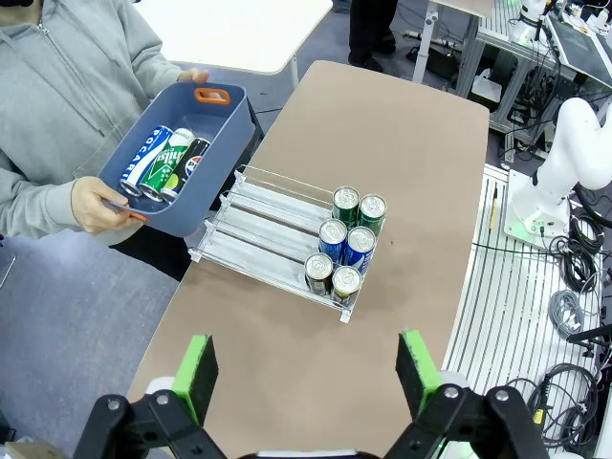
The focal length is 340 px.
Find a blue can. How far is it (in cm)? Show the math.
Position in the image: (332, 231)
Opposite edges: (319, 241), (345, 241)
Apparent span = 345 - 319 = 26 px
True span: about 4.7 cm
Distance = focal length * true span / apparent span = 340 * 4.7 / 26 = 61.5 cm
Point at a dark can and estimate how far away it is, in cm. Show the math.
Position in the image: (319, 265)
Opposite edges: (305, 274), (331, 274)
Apparent span = 331 - 305 = 26 px
True span: about 4.6 cm
Distance = focal length * true span / apparent span = 340 * 4.6 / 26 = 60.2 cm
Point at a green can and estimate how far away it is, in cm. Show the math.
Position in the image: (373, 206)
Opposite edges: (359, 211), (385, 217)
Apparent span = sqrt((385 - 359)^2 + (217 - 211)^2) = 27 px
True span: about 5.2 cm
Distance = focal length * true span / apparent span = 340 * 5.2 / 27 = 65.5 cm
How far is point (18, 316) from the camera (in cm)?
159.1
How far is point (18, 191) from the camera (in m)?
0.47
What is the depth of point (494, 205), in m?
0.94
